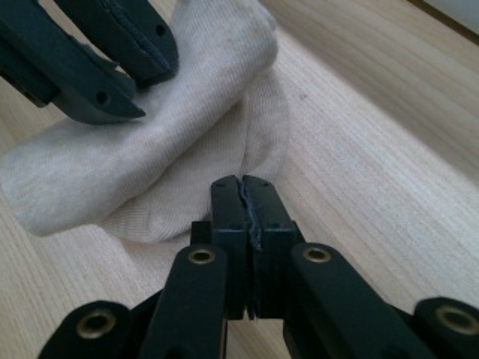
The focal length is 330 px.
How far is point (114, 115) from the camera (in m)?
0.078
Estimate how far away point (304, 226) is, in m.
0.113
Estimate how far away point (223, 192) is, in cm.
8.2
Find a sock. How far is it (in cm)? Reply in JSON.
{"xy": [141, 157], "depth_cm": 8.2}
